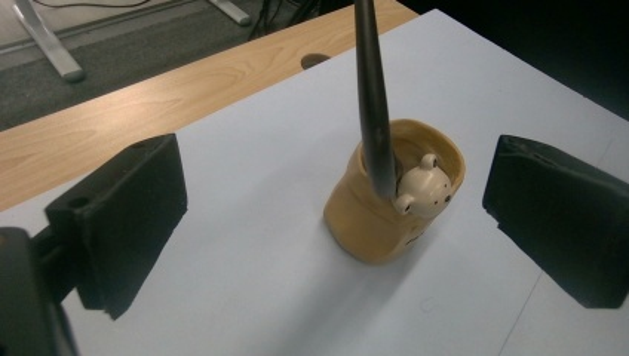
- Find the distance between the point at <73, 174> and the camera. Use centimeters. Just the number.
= 26.5
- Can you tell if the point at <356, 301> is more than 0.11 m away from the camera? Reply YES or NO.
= YES.
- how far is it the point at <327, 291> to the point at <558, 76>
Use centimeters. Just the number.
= 51.4
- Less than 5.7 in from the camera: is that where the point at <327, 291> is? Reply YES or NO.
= NO.
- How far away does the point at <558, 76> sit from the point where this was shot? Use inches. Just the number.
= 19.4
